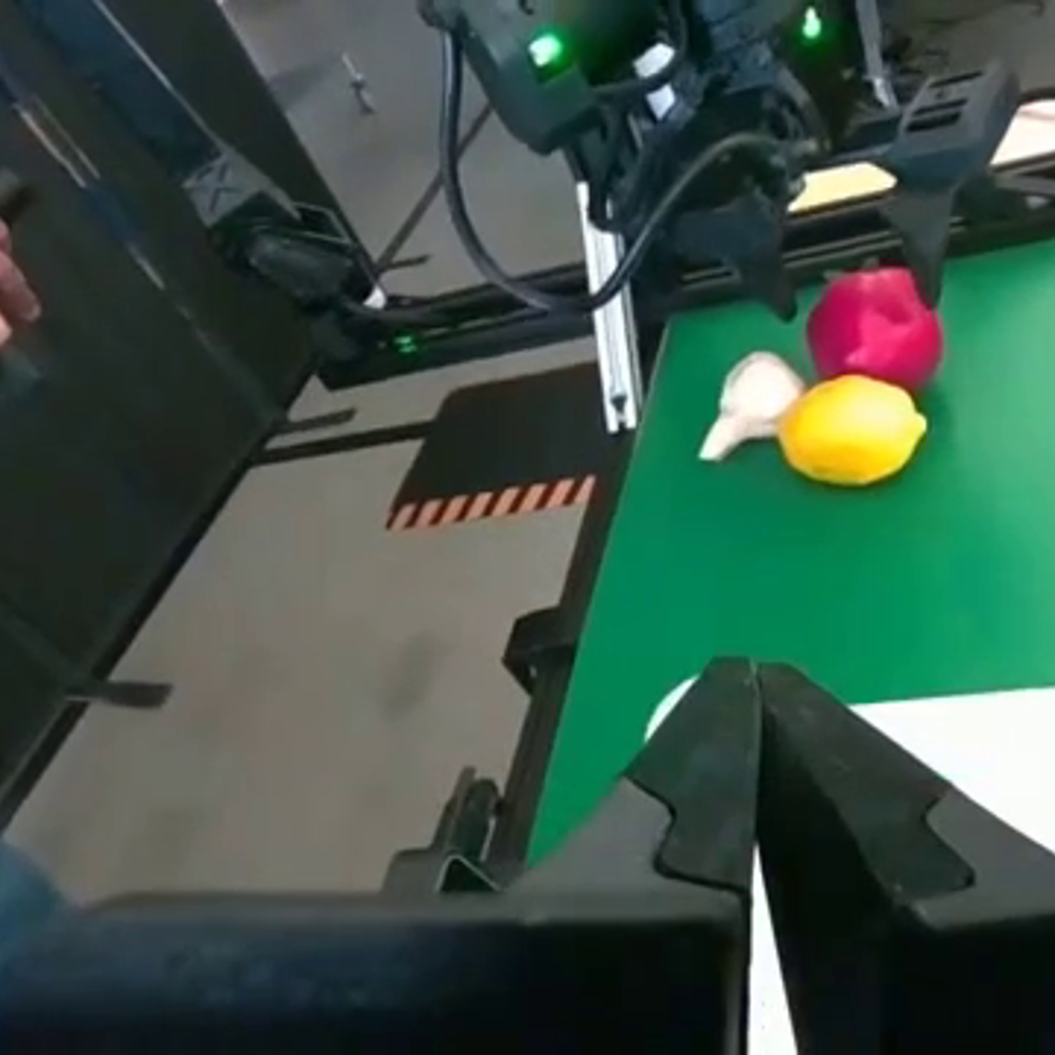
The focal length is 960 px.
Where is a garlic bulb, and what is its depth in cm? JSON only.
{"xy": [763, 391], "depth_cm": 49.1}
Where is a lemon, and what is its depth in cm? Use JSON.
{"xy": [854, 426], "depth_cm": 44.4}
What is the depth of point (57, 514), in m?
2.025
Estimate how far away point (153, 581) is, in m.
2.219
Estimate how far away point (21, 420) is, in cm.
197.2
